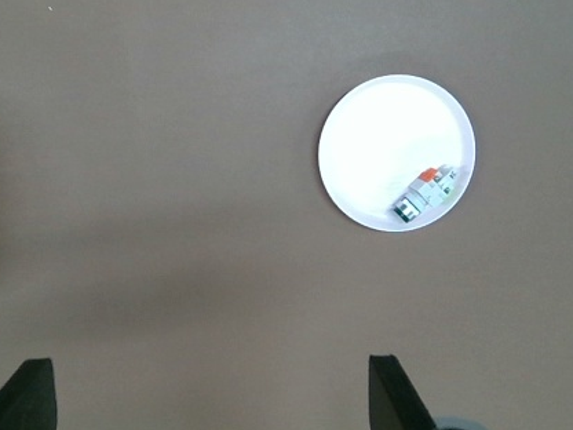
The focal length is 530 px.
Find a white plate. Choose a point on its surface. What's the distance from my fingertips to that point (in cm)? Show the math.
Where the fingertips would meet: at (211, 367), depth ~ 16.4 cm
White plate: at (398, 126), depth ~ 63.2 cm
Ahead = object depth - fingertip depth = 63.2 - 16.4 = 46.8 cm
Right of the fingertips ~ 19.1 cm
Down from the fingertips ~ -11.5 cm
Total distance = sqrt(ahead**2 + right**2 + down**2) = sqrt(46.8**2 + 19.1**2 + (-11.5)**2) = 51.8 cm
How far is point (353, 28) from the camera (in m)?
0.62
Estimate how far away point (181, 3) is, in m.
0.62
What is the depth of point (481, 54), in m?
0.63
